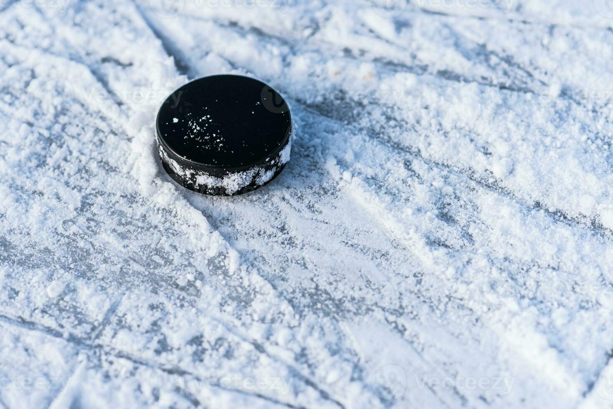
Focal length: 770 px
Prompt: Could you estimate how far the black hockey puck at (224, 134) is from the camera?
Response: about 43.6 centimetres

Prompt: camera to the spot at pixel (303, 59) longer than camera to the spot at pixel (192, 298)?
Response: yes

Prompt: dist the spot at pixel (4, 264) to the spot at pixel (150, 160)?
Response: about 9.9 centimetres

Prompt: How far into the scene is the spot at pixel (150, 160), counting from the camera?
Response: about 45.5 centimetres

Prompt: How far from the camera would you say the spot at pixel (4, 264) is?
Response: about 41.8 centimetres

